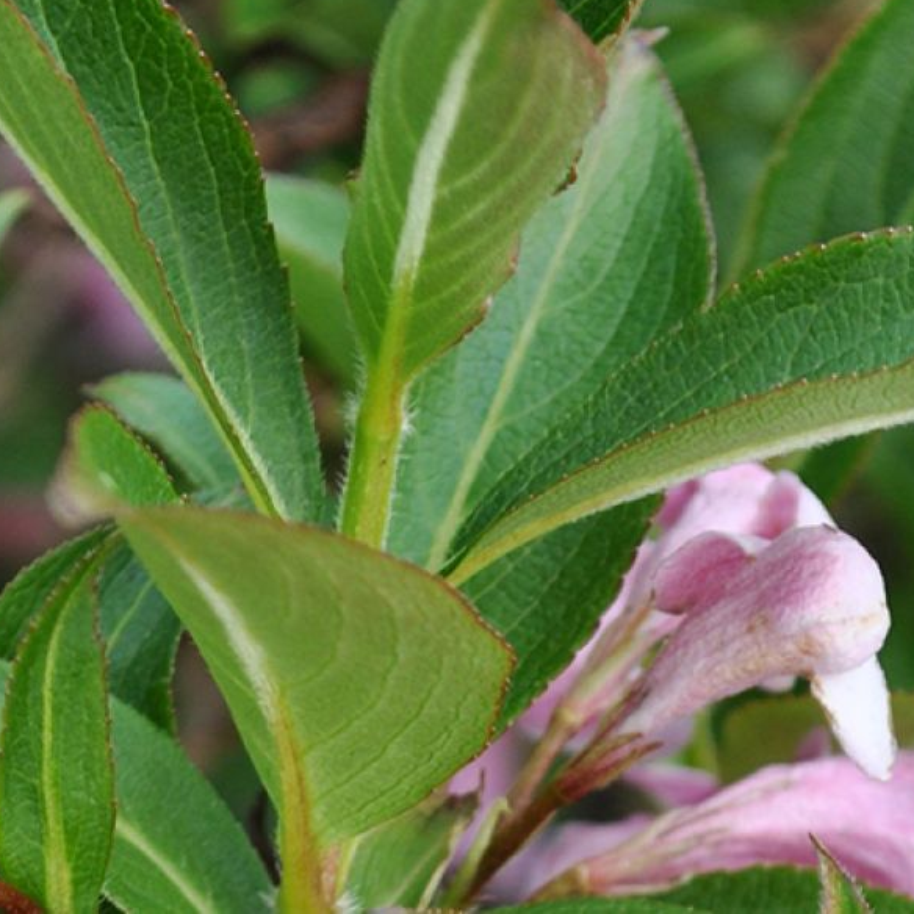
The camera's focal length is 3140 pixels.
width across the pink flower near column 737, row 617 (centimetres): 2.7
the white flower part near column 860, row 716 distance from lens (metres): 0.240
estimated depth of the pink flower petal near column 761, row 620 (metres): 0.242
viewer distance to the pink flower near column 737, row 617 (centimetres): 24.5
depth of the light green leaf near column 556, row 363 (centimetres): 27.2
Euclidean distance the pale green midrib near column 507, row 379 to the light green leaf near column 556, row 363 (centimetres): 0.5
